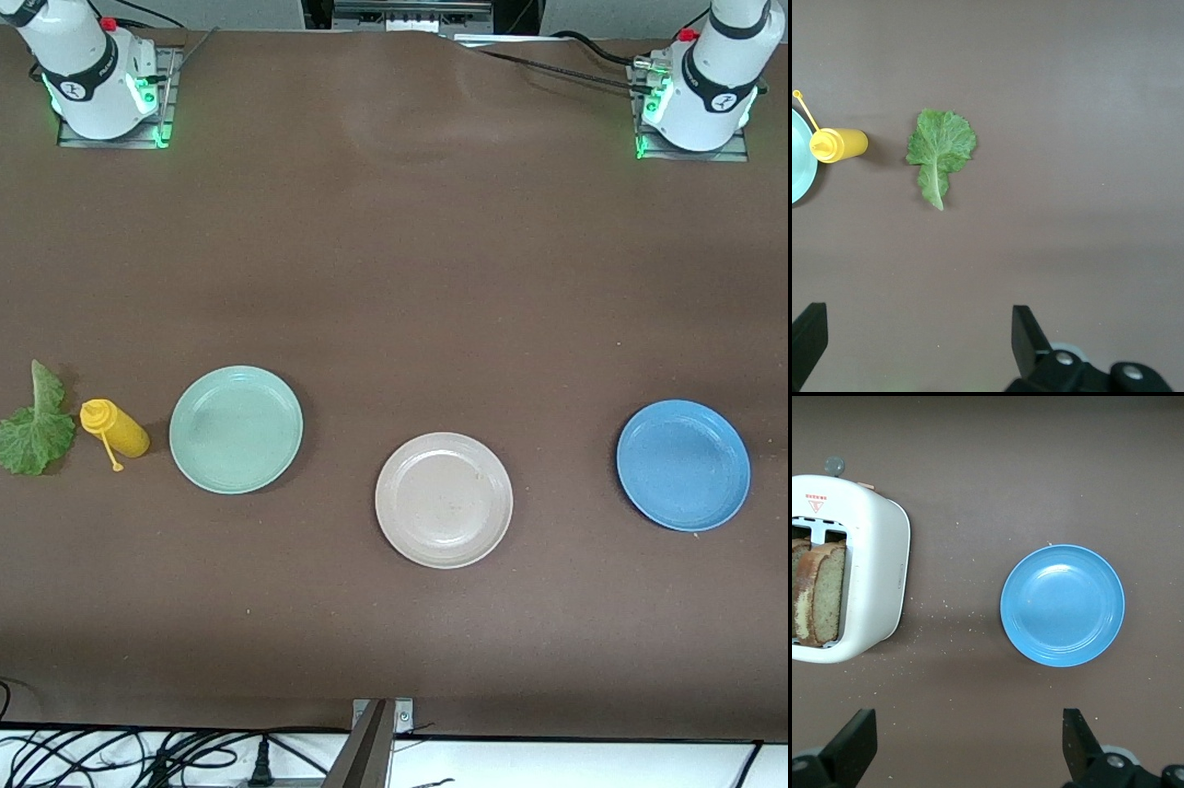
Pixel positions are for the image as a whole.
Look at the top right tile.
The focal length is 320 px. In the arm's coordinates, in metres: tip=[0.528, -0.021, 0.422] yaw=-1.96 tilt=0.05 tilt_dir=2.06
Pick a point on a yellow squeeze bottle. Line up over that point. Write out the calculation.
Yellow squeeze bottle: at (839, 146)
Going straight down, the gripper lands at: (942, 194)
Gap right in the image: about -0.137 m
Gap up in the image: about 0.088 m
Image right, in the arm's axes = (cos(yaw), sin(yaw)) = (cos(-1.96), sin(-1.96)) = (-0.379, -0.925)
Image up, in the arm's axes = (-sin(yaw), cos(yaw)) = (0.925, -0.379)
Move = gap right * image right + gap up * image up = -0.137 * (-0.379, -0.925) + 0.088 * (0.925, -0.379) = (0.133, 0.093) m
Target = tip + move = (0.528, -0.021) + (0.133, 0.093) = (0.661, 0.072) m
Length of the move = sqrt(0.133^2 + 0.093^2) = 0.162 m
Lined up to begin with (within 0.02 m)? 0.162 >= 0.02, so no
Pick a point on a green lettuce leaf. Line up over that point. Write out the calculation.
Green lettuce leaf: at (940, 150)
Going straight down, the gripper lands at: (942, 194)
Gap right in the image: about -0.004 m
Gap up in the image: about 0.078 m
Image right, in the arm's axes = (cos(yaw), sin(yaw)) = (cos(-1.96), sin(-1.96)) = (-0.379, -0.925)
Image up, in the arm's axes = (-sin(yaw), cos(yaw)) = (0.925, -0.379)
Move = gap right * image right + gap up * image up = -0.004 * (-0.379, -0.925) + 0.078 * (0.925, -0.379) = (0.074, -0.026) m
Target = tip + move = (0.528, -0.021) + (0.074, -0.026) = (0.602, -0.047) m
Length of the move = sqrt(0.074^2 + (-0.026)^2) = 0.078 m
Lined up to begin with (within 0.02 m)? 0.078 >= 0.02, so no
